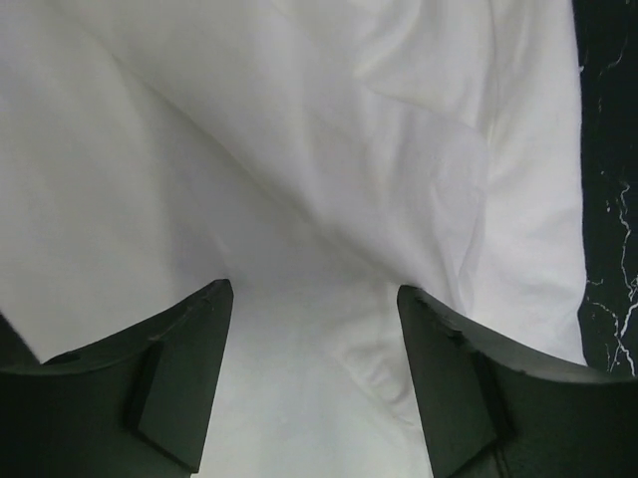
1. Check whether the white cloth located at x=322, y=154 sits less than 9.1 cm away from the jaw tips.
yes
